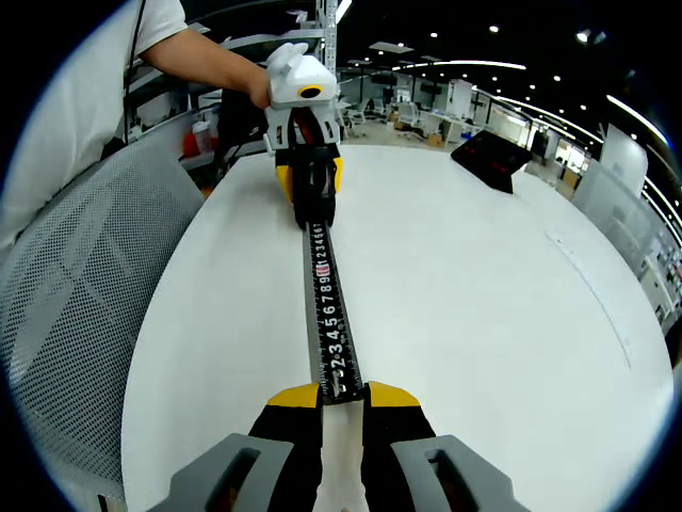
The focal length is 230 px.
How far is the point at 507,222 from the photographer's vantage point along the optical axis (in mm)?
288

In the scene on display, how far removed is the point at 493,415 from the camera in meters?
0.11

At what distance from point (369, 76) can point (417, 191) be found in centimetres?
582.4

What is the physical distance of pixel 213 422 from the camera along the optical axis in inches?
4.03

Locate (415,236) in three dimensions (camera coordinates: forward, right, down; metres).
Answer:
(0.243, 0.079, -0.038)

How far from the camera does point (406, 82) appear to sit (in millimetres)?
3937

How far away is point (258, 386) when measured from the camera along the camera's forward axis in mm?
126

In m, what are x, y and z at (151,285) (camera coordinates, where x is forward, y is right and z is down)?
(0.204, -0.239, 0.019)

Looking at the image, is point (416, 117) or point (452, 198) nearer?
point (452, 198)

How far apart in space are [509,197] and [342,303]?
1.459 ft

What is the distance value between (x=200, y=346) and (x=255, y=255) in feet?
0.35

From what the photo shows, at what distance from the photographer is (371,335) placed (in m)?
0.16

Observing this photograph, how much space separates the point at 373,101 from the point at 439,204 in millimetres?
5705

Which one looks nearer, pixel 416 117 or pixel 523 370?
pixel 523 370

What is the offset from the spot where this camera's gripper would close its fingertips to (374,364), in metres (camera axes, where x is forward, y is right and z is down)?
(0.016, 0.016, 0.001)

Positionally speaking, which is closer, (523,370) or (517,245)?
(523,370)

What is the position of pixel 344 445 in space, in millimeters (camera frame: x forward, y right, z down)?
(101, 0, 100)

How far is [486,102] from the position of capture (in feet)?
11.42

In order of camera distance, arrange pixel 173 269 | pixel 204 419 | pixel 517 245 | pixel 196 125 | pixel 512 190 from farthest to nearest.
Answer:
pixel 196 125, pixel 512 190, pixel 517 245, pixel 173 269, pixel 204 419

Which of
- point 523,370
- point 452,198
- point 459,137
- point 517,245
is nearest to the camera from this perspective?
point 523,370

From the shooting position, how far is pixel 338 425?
0.11 metres

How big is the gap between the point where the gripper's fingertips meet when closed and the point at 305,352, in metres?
0.04

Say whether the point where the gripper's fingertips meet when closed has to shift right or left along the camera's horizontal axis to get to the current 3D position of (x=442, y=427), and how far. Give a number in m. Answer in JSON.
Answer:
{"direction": "right", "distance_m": 0.058}

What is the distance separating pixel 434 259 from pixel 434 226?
0.06 meters

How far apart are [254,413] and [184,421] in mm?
55

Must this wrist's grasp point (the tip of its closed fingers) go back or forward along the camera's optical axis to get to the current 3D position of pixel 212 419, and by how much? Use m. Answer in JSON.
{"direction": "back", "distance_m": 0.022}

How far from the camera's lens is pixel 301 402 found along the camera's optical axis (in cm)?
8.2
